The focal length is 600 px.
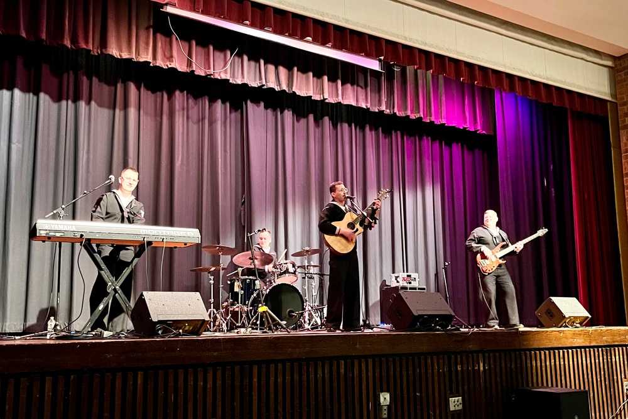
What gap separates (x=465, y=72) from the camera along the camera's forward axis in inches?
286

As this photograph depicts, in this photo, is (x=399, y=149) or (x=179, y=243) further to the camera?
(x=399, y=149)

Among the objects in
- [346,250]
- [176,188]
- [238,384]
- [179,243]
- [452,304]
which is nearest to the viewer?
[238,384]

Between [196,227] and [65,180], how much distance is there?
1.54 meters

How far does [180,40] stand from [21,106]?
1745mm

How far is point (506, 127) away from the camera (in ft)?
28.7

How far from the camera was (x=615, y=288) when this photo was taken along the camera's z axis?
842cm

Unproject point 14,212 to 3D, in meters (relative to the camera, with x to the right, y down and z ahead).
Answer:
(-2.96, 0.03, 5.91)

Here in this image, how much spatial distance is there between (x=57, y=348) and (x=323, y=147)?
542 centimetres

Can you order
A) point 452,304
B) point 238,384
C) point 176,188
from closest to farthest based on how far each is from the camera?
point 238,384
point 176,188
point 452,304

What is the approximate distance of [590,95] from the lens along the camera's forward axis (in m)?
8.34

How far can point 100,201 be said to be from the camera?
500 cm

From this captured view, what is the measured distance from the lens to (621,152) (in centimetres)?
857

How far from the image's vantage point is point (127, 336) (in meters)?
4.01

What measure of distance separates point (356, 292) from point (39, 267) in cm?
320

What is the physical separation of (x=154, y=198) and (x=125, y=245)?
214 cm

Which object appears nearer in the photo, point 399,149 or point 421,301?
point 421,301

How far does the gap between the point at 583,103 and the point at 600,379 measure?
441 cm

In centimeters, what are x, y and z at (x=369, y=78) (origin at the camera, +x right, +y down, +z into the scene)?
(70, -164, 753)

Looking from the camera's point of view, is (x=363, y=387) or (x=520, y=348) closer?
(x=363, y=387)

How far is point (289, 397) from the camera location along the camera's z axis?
388 centimetres

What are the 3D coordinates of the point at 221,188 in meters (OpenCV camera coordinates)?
(-1.11, -0.26, 7.20)

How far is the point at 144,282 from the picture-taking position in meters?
6.54
